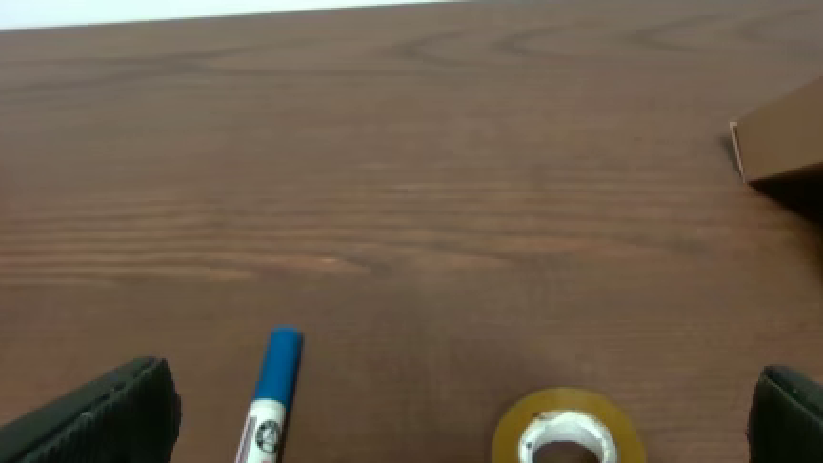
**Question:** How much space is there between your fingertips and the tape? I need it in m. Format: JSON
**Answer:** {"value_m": 0.160}

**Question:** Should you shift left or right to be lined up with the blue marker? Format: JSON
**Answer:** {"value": "left"}

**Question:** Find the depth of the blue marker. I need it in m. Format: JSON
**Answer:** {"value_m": 0.262}

